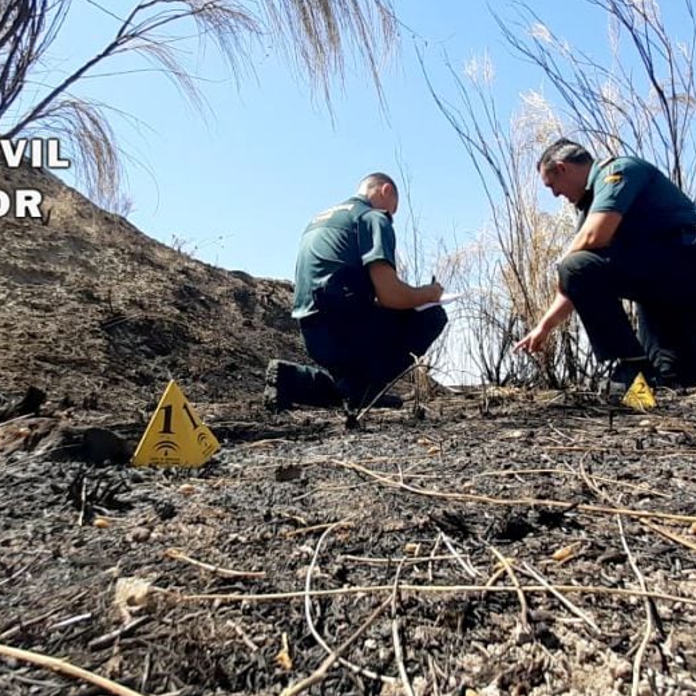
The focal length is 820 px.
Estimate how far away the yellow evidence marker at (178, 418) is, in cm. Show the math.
Opposite edges: (172, 378), (172, 467)
True span across the view ≈ 22.0 cm
Span in the image = 467 - 378 = 89 px
Distance = focal length × true span / span in the image = 820 × 22.0 / 89 = 202.7 cm
